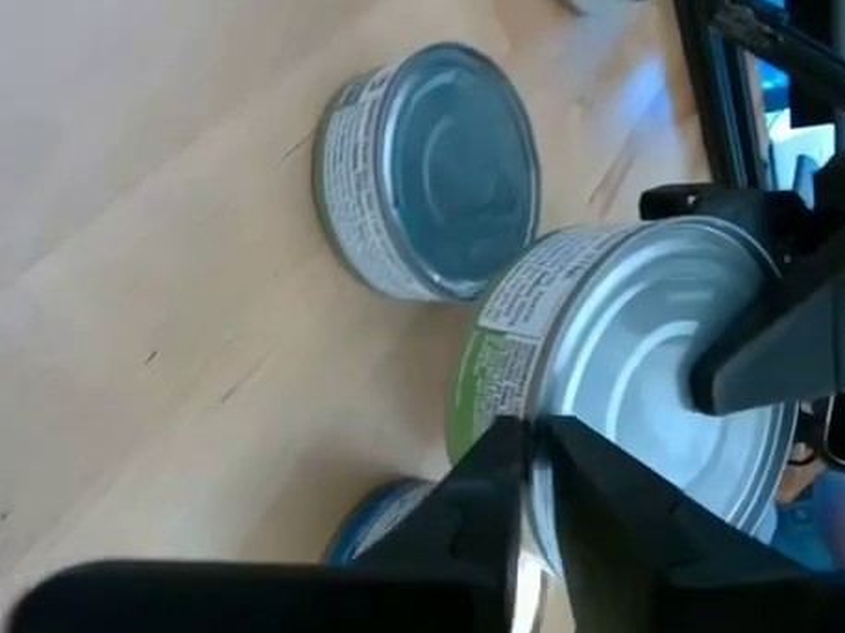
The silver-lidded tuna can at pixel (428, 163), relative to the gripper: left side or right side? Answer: Left.
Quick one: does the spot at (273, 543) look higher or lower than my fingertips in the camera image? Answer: Lower.
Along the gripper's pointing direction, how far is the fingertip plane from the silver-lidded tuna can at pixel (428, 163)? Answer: ~96 mm.
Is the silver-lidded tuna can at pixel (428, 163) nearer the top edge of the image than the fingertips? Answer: Yes.
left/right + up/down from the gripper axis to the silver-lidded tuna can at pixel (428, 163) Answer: 22 mm to the left, 42 mm up.
